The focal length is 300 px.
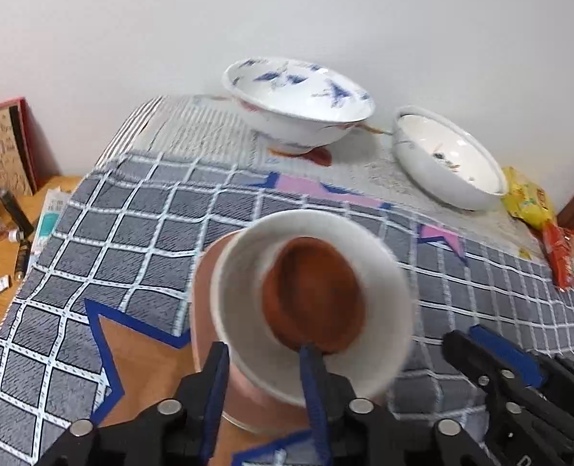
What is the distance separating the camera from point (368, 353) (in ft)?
0.528

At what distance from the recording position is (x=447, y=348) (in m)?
0.135

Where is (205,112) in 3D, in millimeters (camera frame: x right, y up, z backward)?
(-111, 176, -388)

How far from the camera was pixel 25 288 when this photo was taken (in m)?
0.169

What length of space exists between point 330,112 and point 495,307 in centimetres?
32.8

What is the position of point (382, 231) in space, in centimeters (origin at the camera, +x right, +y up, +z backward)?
(9.7, 0.3, -29.1)

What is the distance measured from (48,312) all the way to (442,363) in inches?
12.75

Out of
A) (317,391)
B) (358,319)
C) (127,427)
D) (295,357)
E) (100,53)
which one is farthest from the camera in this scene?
(100,53)

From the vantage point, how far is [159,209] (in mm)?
255

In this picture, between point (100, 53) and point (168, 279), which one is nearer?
point (168, 279)

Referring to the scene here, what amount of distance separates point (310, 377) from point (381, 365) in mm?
80

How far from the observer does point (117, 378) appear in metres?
0.152

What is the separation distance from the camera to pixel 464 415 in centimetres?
18.8

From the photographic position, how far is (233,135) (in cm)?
36.2

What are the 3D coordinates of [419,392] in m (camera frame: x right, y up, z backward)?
(0.107, -0.120, -0.192)

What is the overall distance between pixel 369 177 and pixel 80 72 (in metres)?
0.488

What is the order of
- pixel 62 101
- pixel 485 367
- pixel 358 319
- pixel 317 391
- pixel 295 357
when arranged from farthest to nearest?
pixel 62 101 → pixel 358 319 → pixel 295 357 → pixel 485 367 → pixel 317 391

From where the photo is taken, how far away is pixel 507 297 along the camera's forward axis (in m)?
0.296

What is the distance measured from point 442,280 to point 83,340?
13.06 inches

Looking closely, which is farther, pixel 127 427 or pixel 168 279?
pixel 168 279

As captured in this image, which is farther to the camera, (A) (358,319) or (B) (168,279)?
(B) (168,279)

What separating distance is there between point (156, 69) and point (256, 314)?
421 millimetres

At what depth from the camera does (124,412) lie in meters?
0.142
